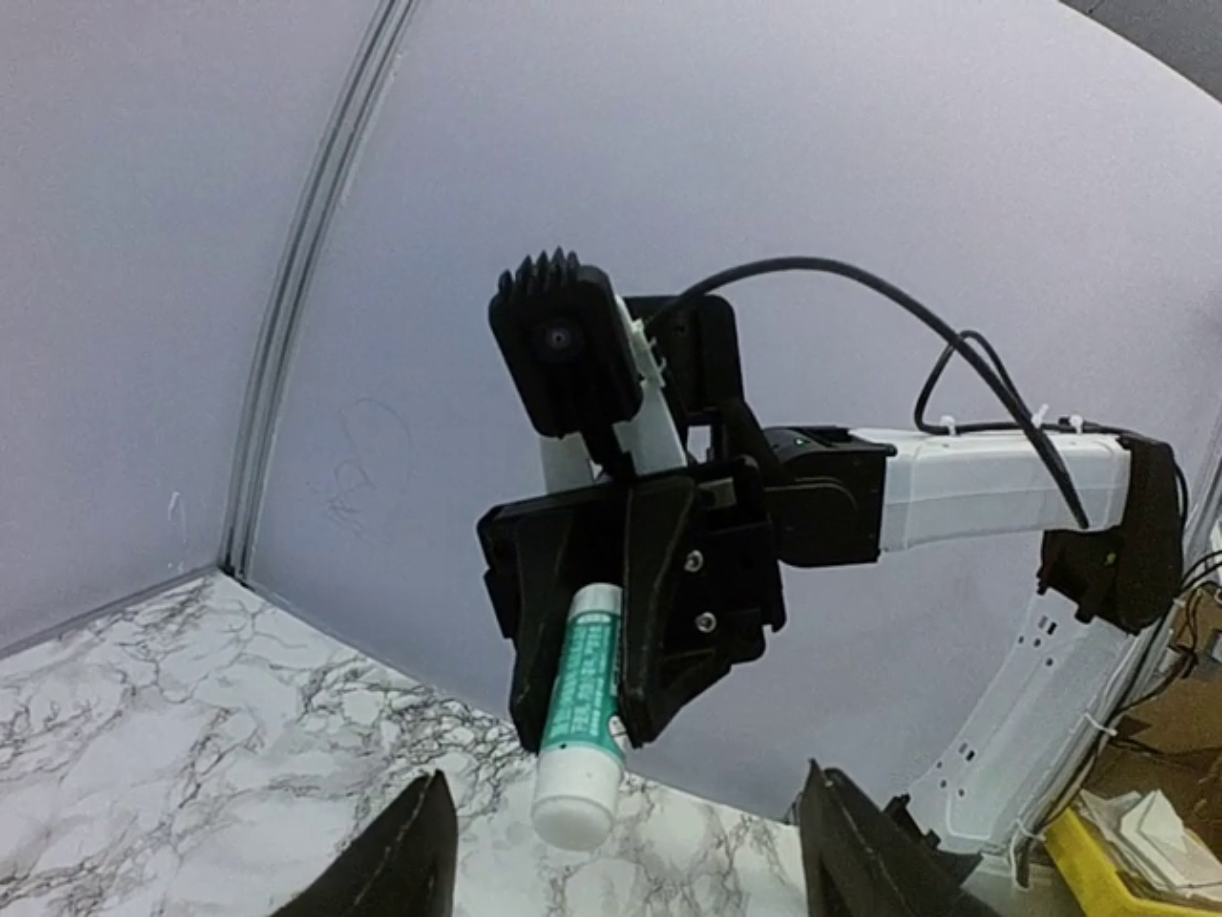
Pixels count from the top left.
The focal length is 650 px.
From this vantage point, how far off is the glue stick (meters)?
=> 0.119 meters
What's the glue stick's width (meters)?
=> 0.015 meters
